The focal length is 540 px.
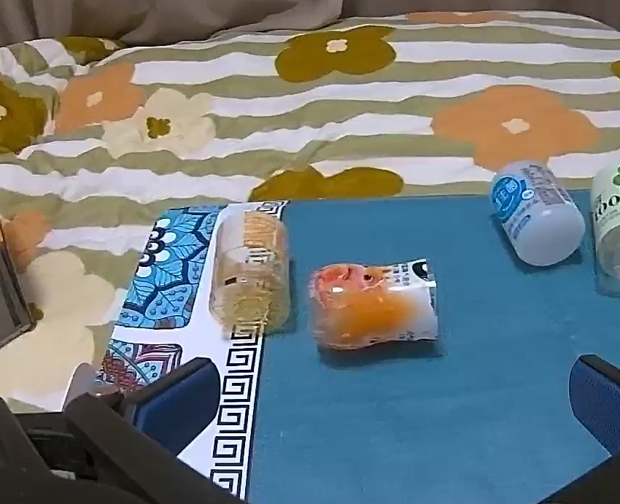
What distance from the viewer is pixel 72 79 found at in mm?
1294

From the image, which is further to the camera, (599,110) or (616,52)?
(616,52)

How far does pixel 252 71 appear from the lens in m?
1.147

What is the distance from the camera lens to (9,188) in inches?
38.01

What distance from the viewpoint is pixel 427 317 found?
349 millimetres

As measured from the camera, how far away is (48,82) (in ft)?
4.202

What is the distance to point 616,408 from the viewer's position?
109 millimetres

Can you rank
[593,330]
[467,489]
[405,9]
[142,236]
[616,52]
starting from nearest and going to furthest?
[467,489], [593,330], [142,236], [616,52], [405,9]

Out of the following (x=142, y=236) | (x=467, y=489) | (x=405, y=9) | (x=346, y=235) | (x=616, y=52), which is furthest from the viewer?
(x=405, y=9)

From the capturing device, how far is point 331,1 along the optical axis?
1.256 m

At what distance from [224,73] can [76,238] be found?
20.40 inches

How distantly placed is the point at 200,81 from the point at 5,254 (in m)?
0.571

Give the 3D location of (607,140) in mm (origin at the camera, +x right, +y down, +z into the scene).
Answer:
(507, -193, 821)

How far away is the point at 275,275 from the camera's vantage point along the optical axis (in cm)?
39.1

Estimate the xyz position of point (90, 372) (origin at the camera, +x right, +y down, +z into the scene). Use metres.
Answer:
(-0.166, 0.089, 0.377)

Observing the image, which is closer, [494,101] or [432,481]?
[432,481]

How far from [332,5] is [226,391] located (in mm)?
1134

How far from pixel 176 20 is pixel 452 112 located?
91.4 centimetres

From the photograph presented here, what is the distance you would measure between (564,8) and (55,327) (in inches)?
60.68

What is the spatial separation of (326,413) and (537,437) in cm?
14.1

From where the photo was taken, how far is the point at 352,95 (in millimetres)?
1023

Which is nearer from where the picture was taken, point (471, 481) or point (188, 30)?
point (471, 481)

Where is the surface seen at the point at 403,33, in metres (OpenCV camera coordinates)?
(0.203, -0.498, 1.160)
